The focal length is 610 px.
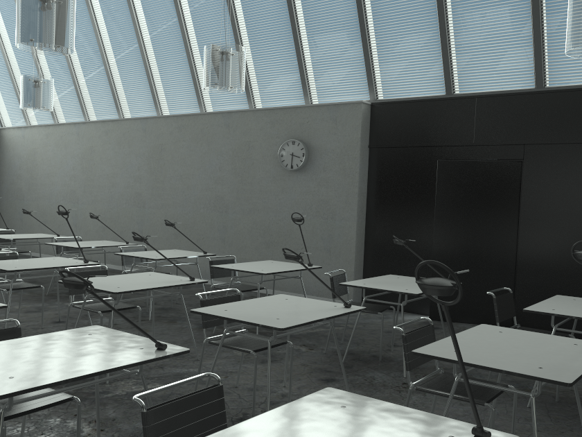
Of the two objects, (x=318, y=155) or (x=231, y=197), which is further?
(x=231, y=197)

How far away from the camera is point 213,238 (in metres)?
8.99

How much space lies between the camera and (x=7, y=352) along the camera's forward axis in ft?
8.48

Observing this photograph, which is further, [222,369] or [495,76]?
[495,76]

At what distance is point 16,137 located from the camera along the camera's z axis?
12246mm

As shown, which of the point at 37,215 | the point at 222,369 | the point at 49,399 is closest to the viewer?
the point at 49,399

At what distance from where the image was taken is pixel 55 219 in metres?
11.4

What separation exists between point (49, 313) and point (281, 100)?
4.09 meters

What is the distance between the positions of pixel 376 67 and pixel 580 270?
326 cm

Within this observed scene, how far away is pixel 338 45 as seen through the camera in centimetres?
765

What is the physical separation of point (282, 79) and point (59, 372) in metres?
6.56

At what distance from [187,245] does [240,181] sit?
1440 mm

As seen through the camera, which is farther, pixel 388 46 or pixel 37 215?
pixel 37 215

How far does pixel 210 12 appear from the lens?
868cm

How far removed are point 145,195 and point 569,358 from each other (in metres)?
8.00

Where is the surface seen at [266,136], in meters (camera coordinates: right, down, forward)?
(-0.34, -1.12, 8.38)

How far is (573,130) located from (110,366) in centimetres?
540

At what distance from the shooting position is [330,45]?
775cm

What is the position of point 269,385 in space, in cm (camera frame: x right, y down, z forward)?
(-12, 92, 341)

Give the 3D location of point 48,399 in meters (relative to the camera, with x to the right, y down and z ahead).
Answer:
(-1.09, 0.81, 2.75)

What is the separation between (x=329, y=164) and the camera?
7756 millimetres

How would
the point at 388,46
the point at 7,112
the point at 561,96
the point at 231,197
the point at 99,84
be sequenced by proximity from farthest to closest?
the point at 7,112, the point at 99,84, the point at 231,197, the point at 388,46, the point at 561,96

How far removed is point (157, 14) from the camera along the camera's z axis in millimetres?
9279
